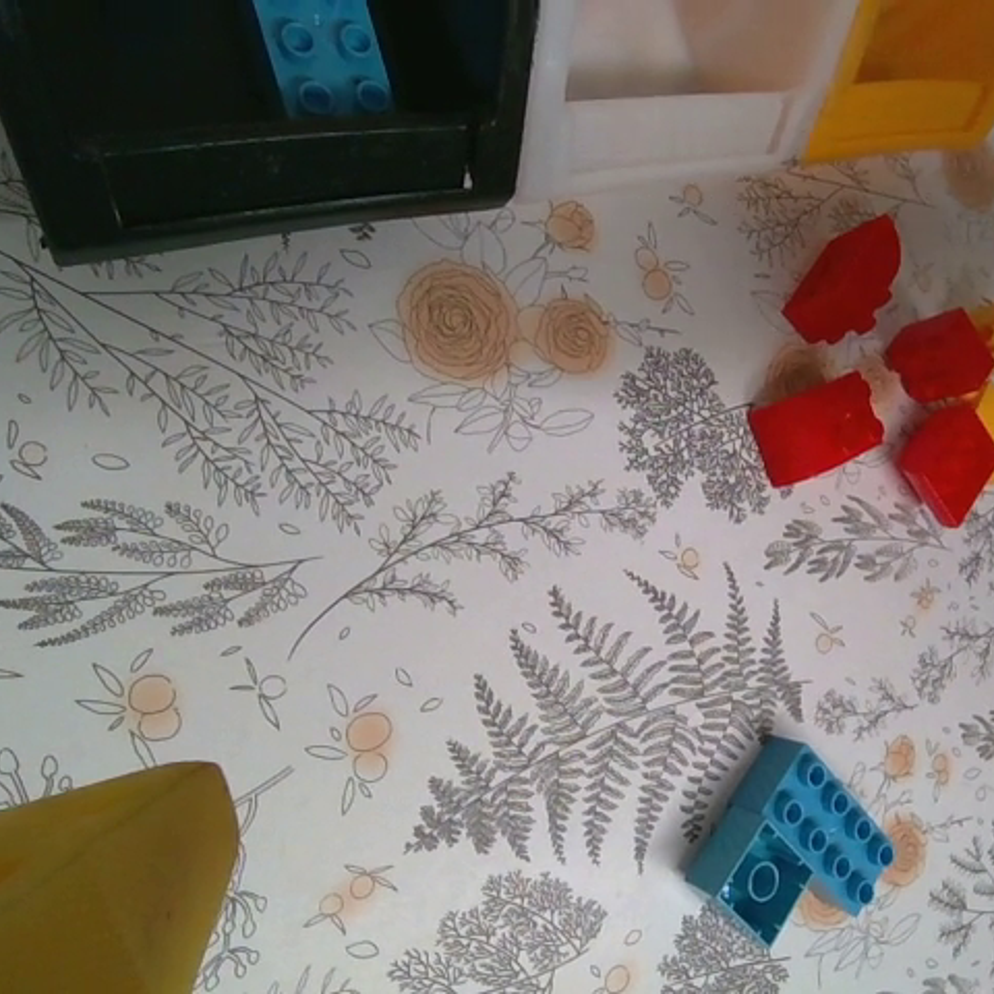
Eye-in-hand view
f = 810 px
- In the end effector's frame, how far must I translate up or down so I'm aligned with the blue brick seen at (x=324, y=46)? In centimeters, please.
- 8.8cm up
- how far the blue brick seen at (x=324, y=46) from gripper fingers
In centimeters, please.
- approximately 22.3cm
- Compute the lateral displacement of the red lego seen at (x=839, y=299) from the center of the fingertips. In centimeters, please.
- 8.2cm right
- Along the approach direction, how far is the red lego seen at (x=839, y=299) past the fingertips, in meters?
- approximately 0.242m
